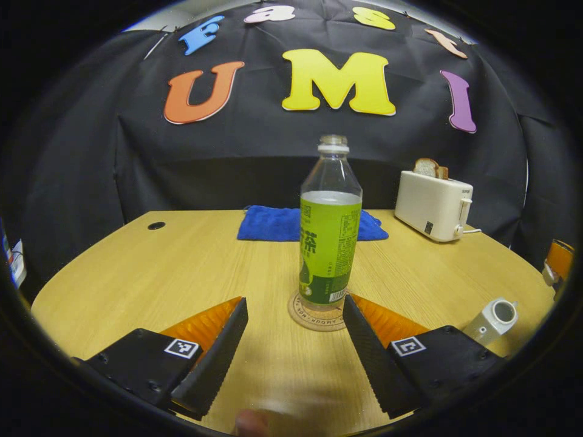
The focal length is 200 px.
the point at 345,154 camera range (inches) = 6
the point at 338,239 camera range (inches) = 6
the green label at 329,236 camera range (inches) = 6
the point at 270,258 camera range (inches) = 12
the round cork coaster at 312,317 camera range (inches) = 7
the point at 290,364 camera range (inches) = 5
